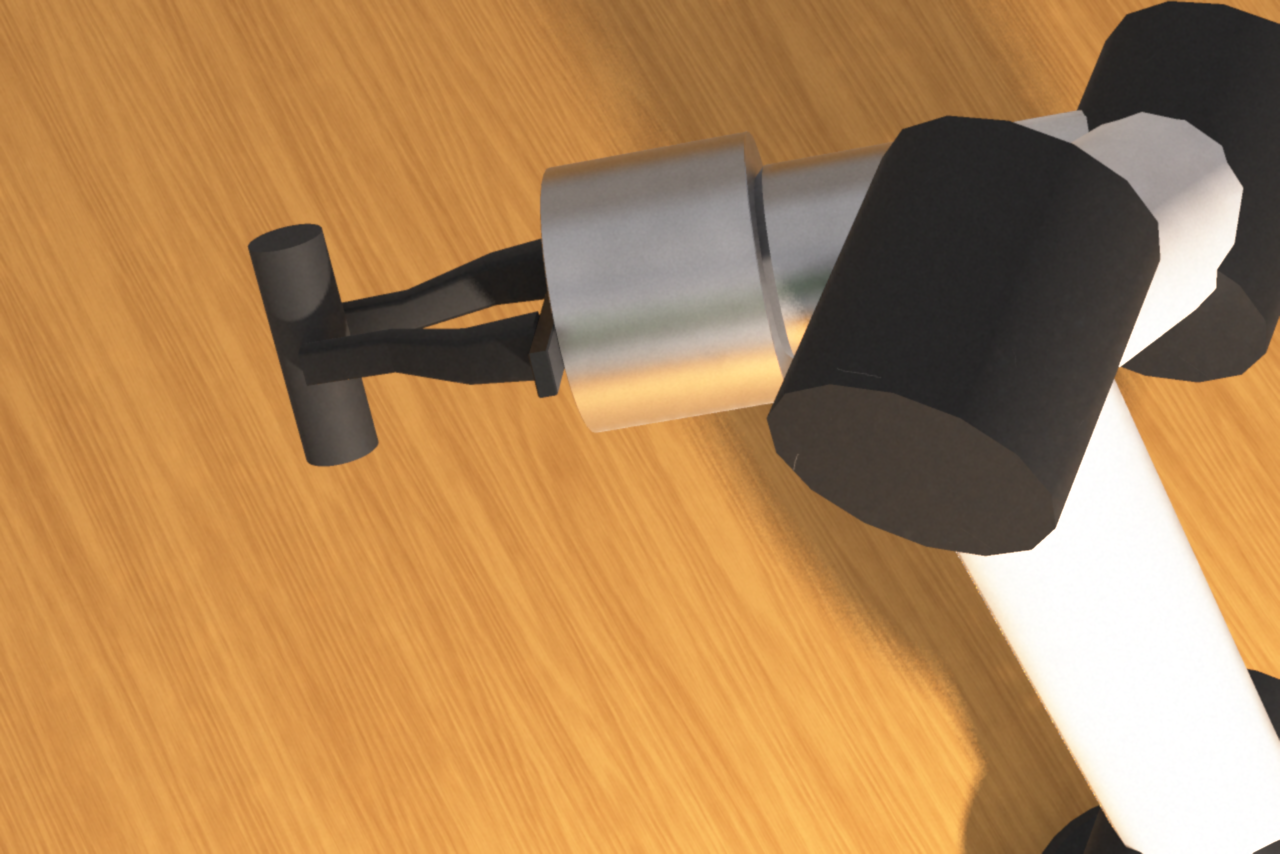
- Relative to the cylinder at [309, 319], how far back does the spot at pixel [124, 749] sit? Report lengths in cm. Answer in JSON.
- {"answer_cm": 21.2}
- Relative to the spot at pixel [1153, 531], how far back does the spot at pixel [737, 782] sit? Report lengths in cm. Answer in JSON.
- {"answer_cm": 31.2}
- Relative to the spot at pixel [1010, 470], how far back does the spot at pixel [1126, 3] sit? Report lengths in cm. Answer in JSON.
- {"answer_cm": 56.1}
